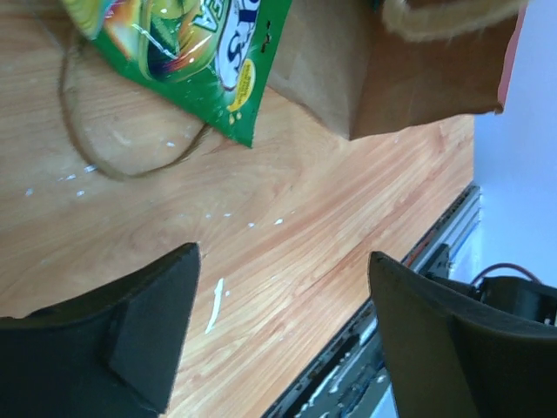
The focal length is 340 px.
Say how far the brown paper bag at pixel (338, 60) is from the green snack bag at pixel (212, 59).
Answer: 5.3 in
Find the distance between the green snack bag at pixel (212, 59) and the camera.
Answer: 6.0 in
